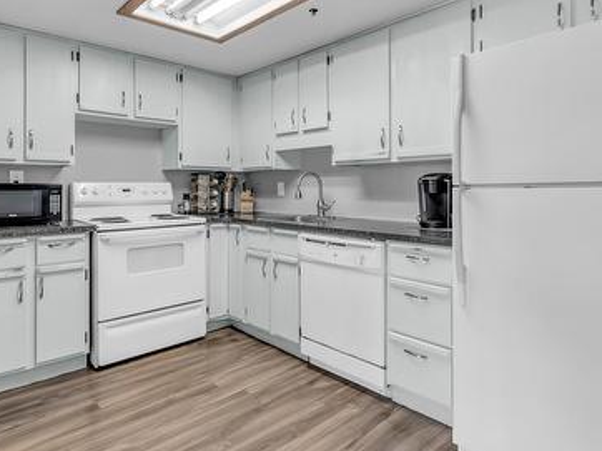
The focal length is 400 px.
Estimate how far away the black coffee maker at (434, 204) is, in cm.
230.7
